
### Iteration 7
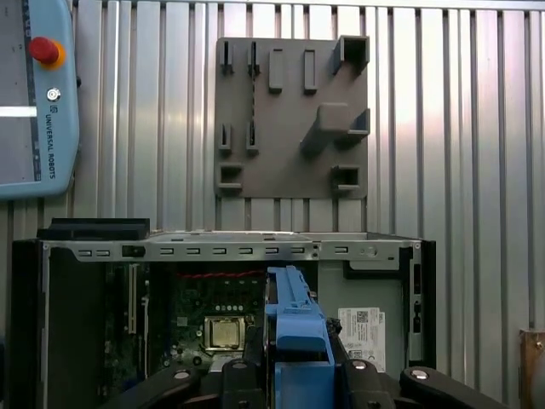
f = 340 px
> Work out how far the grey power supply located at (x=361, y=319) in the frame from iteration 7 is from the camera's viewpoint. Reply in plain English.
Close to 0.301 m.
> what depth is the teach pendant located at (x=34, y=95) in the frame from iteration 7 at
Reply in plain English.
I'd estimate 0.414 m.

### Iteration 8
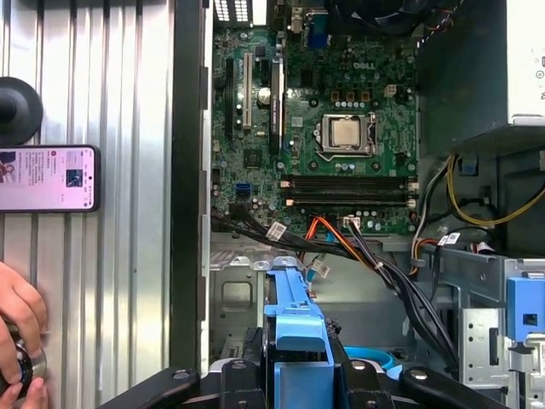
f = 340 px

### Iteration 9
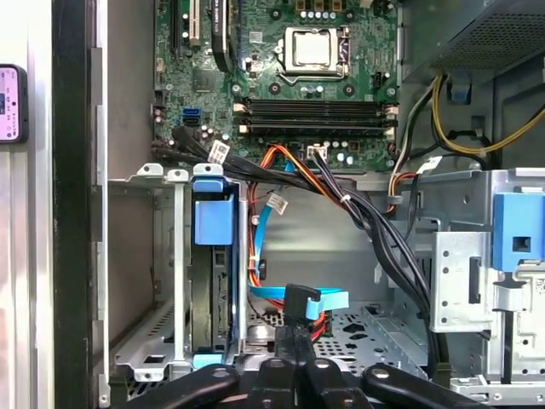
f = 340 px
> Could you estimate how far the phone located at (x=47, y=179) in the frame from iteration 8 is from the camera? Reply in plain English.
0.391 m or so.

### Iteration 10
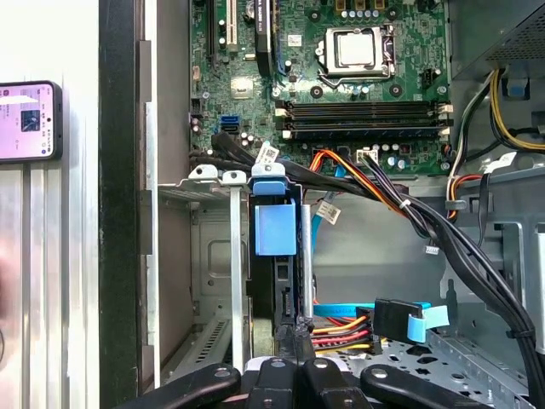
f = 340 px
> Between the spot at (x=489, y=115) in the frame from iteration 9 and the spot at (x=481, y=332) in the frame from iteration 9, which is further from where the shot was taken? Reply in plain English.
It would be the spot at (x=489, y=115) in the frame from iteration 9.
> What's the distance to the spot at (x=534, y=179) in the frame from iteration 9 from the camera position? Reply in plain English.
Its depth is about 0.197 m.
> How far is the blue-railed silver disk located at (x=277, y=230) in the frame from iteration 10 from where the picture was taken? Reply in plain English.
The blue-railed silver disk located at (x=277, y=230) in the frame from iteration 10 sits about 0.176 m away.
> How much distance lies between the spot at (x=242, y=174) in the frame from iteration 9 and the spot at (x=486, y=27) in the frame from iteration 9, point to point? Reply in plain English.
The distance is about 0.210 m.
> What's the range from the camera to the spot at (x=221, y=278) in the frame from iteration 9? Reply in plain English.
Depth: 0.208 m.
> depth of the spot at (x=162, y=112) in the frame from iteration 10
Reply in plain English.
Depth: 0.244 m.
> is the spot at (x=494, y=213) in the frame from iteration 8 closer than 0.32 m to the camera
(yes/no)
no
